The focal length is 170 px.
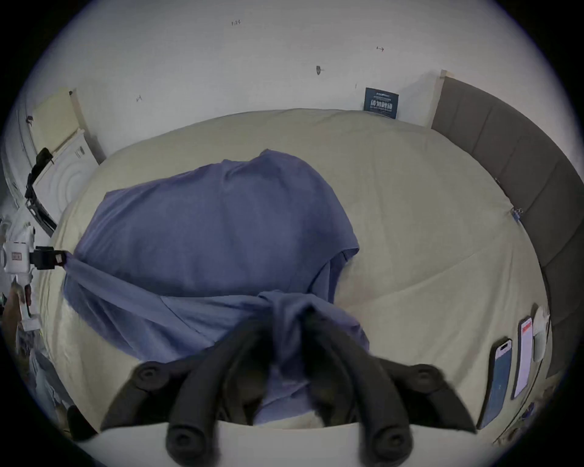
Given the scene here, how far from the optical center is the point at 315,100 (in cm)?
63.1

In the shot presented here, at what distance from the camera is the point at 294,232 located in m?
0.19

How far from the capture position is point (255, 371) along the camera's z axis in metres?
0.06

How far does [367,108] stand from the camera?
24.70 inches

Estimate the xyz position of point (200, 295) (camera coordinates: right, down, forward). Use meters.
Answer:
(-0.107, 0.071, 0.174)

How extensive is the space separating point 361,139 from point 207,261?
43.8 cm

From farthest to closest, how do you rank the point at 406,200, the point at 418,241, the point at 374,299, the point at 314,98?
the point at 314,98 → the point at 406,200 → the point at 418,241 → the point at 374,299

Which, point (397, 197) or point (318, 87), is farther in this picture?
point (318, 87)

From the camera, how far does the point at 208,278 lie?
18.2 cm

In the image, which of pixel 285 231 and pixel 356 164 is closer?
pixel 285 231

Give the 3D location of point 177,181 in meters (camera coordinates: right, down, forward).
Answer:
(-0.205, -0.093, 0.257)

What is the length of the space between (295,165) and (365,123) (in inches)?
17.62

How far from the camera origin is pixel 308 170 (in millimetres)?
220

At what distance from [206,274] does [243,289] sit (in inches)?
2.07

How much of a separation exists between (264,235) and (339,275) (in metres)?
0.09

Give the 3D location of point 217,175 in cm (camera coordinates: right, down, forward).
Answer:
(-11.2, -8.8, 23.5)

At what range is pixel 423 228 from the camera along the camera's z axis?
20.8 cm

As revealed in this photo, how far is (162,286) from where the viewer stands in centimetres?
18.0

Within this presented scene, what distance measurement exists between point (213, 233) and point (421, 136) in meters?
0.69

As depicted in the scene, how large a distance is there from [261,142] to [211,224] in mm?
286

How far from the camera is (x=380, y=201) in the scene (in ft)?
0.80

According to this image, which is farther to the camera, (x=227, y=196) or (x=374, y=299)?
(x=227, y=196)

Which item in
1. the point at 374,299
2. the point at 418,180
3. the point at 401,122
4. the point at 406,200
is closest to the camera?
the point at 374,299
